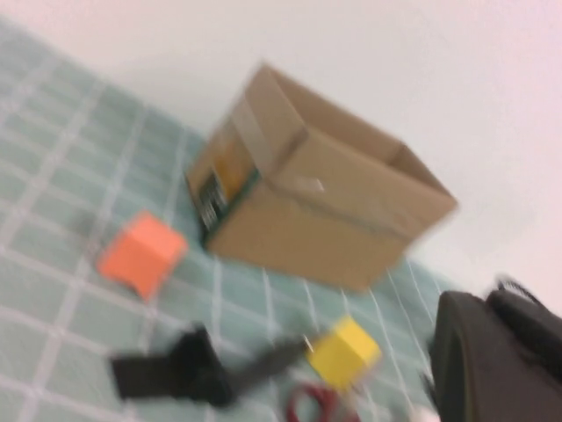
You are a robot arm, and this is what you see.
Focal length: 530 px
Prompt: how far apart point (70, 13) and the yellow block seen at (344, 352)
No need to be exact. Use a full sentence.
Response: The 3D distance between point (70, 13) and the yellow block seen at (344, 352) comes to 42 centimeters.

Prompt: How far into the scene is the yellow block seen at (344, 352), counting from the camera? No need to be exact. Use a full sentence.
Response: The image puts the yellow block seen at (344, 352) at a depth of 39 centimeters.

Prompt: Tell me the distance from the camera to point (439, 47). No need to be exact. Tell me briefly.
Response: The range from the camera to point (439, 47) is 58 centimeters.

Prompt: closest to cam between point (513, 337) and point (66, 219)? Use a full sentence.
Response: For point (513, 337) versus point (66, 219), closer to the camera is point (513, 337).

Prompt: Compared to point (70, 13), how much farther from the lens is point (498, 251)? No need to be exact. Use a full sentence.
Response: The depth of point (498, 251) exceeds that of point (70, 13) by 19 centimeters.

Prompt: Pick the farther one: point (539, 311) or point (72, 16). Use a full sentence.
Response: Of the two, point (539, 311) and point (72, 16), the farther is point (72, 16).

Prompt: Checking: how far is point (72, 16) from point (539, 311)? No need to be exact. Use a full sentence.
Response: The direct distance between point (72, 16) and point (539, 311) works out to 55 centimeters.

